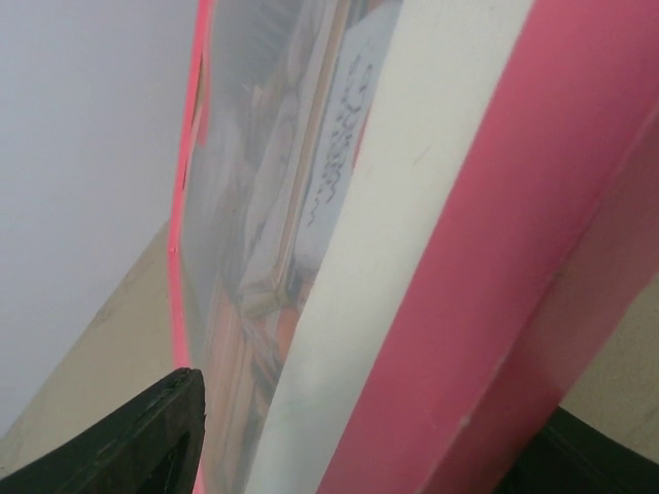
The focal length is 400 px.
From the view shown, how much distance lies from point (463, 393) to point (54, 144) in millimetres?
608

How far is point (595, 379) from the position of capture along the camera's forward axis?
0.150 metres

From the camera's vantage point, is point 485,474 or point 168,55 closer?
point 485,474

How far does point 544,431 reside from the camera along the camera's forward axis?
0.205 ft

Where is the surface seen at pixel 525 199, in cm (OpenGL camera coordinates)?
(2.7, 0.7, -5.6)

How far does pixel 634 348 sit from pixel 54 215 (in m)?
0.637

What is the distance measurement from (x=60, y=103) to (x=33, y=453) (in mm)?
446

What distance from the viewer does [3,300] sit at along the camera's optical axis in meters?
0.558

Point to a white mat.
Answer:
(412,185)

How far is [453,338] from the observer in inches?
2.49

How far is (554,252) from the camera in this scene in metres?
0.051

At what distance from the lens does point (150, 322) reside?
46.3 centimetres

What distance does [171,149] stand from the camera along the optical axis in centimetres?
57.8

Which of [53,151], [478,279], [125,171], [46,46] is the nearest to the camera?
[478,279]

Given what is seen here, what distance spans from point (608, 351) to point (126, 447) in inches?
6.48

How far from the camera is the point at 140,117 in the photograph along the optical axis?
544 mm

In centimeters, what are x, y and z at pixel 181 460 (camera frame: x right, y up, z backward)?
(-3.1, -4.4, -8.3)

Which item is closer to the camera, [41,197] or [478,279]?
[478,279]
